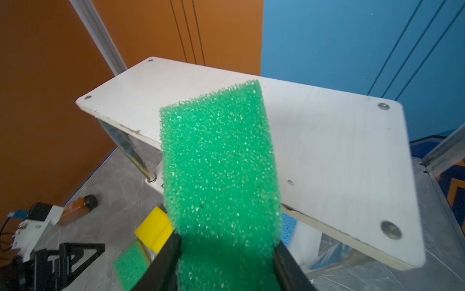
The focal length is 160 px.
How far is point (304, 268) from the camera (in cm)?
30.2
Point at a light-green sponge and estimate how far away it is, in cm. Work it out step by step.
Location: (220, 176)
Edge pixels: (164, 198), (277, 183)
Size in pixels = sqrt((277 - 164)**2 + (198 - 183)**2) = 114 px
Actual size ~ 6.0 cm
Distance from the camera = focal length * actual size / size in pixels = 160 * 6.0 / 114 = 8.4 cm
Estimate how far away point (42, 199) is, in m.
0.550
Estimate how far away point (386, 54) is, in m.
0.409
